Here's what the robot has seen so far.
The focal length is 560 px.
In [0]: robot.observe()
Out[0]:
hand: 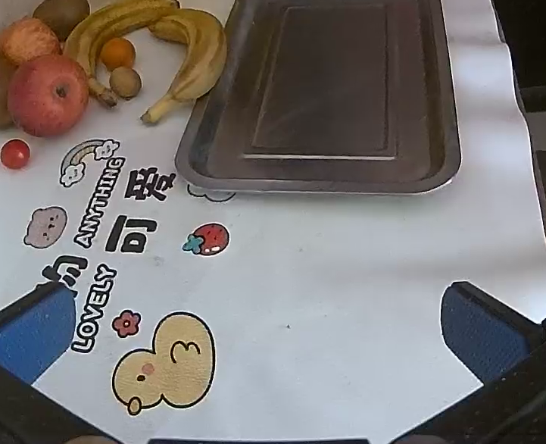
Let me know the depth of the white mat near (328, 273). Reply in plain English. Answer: Maybe 359 mm.
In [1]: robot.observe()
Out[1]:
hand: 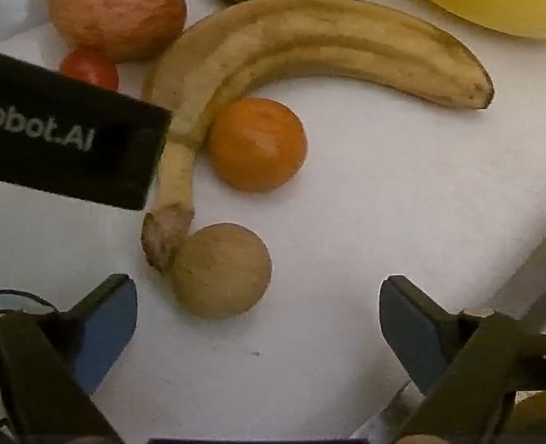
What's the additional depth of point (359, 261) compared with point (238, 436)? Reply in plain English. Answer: Depth difference is 39 mm.
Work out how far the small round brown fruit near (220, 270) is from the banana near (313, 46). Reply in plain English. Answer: I'd say 111 mm.
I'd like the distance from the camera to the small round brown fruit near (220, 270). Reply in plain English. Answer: The depth is 159 mm.
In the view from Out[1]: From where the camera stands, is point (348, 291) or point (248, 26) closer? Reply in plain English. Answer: The closer one is point (348, 291).
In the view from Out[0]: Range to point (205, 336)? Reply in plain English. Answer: Its depth is about 341 mm.
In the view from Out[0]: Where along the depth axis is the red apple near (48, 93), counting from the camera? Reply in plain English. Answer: I'd estimate 426 mm.
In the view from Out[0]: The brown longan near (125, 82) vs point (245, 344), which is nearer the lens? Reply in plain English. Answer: Going with point (245, 344).
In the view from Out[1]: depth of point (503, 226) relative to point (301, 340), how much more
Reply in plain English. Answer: Around 33 mm, I think.
